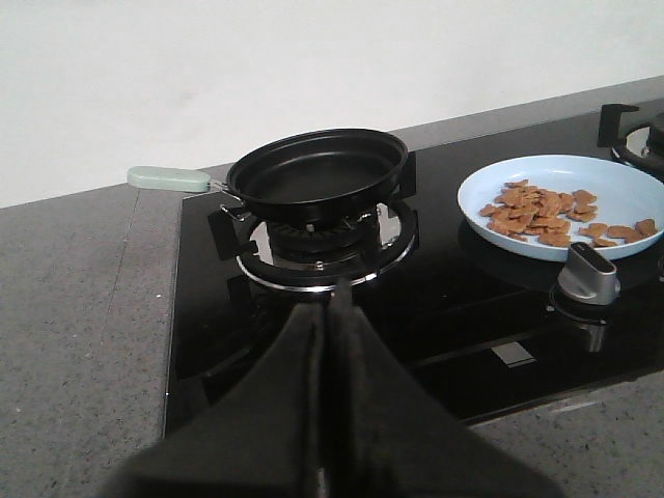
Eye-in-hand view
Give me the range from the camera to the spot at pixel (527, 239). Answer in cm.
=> 45.3 centimeters or so.
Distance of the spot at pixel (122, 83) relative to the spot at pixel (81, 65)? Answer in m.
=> Around 0.050 meters, point to point.
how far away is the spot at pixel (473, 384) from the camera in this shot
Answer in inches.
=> Looks like 13.1 inches.
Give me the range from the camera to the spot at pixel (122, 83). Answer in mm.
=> The spot at pixel (122, 83) sits about 655 millimeters away.
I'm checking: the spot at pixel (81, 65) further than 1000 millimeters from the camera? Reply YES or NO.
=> NO
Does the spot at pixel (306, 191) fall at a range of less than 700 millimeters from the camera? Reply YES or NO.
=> YES
